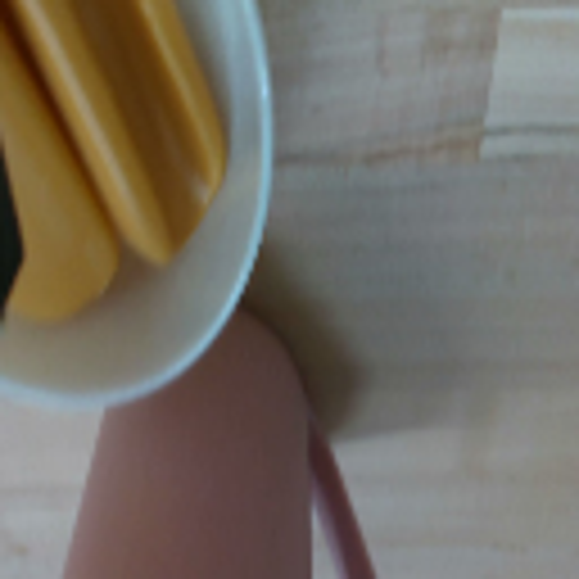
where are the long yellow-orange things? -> they're in the white bowl.
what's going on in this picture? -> it's a blurry close-up of a pale wooden surface with part of a white bowl holding long yellow-orange things, and a smooth pinkish-brown shape at the bottom.
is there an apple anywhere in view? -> no, there's no apple here.
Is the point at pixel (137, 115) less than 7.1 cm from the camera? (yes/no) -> No.
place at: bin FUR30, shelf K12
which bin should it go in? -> bin FUR30
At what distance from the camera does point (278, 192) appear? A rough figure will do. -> About 18 cm.
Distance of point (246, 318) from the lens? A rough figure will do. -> About 19 cm.
